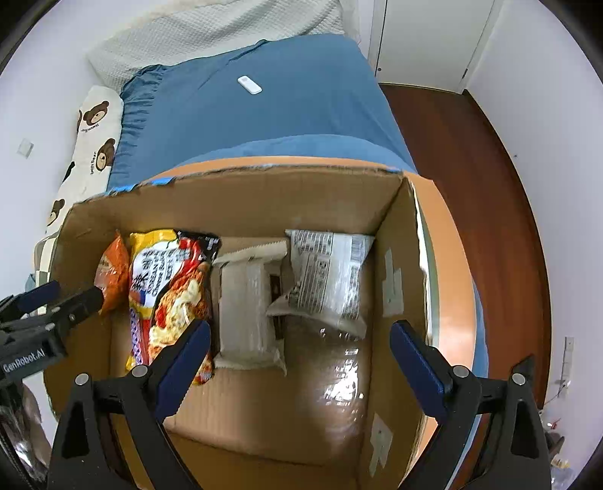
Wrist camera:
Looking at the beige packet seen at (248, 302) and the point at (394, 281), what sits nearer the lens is the point at (394, 281).
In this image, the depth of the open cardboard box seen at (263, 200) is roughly 162 millimeters.
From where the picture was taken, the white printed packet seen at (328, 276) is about 179 millimeters away.
